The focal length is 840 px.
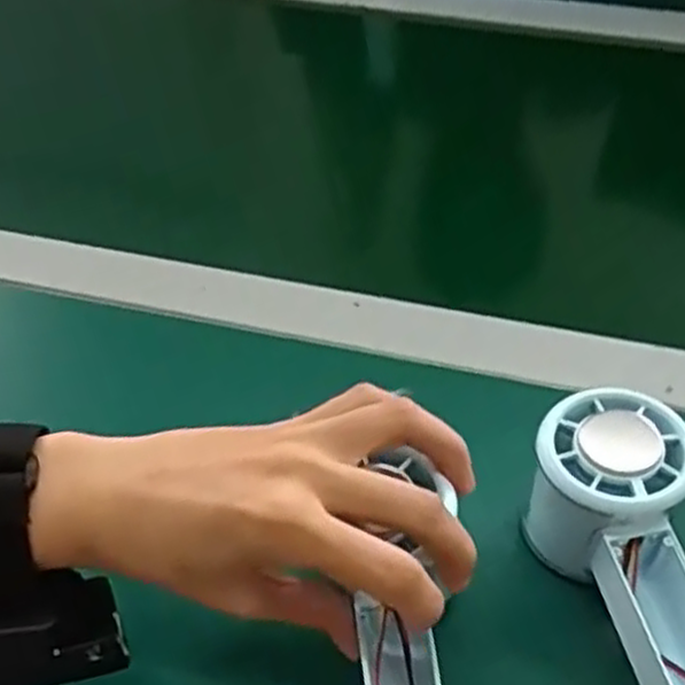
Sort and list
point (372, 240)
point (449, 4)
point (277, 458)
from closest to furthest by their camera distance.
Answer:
1. point (277, 458)
2. point (449, 4)
3. point (372, 240)

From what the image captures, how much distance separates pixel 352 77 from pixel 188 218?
0.264m

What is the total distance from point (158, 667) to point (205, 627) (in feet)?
0.077

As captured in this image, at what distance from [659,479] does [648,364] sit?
127 millimetres

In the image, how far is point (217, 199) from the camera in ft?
3.421

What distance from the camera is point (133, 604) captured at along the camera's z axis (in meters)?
0.305

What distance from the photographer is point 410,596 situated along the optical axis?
243 millimetres

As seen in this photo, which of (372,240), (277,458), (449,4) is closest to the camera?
(277,458)

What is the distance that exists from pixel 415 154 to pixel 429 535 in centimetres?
87.2

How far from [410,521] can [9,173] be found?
0.823 metres

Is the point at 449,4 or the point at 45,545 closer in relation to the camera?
the point at 45,545

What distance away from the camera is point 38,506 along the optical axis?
0.262 metres

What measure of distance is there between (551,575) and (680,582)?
2.05 inches

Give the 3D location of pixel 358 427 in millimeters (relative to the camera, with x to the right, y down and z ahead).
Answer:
(5, 30, 279)

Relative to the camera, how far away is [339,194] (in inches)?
43.54

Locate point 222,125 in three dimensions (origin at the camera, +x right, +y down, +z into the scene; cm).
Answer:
(-12.4, -21.1, 91.9)

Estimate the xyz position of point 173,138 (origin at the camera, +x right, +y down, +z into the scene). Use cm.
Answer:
(-17.2, -19.7, 90.8)

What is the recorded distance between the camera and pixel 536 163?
3.689ft

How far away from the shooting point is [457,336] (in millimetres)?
437

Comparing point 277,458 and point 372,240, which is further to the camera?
point 372,240

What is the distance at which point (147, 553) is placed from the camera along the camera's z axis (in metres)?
0.256

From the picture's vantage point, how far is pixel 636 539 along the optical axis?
0.997 feet
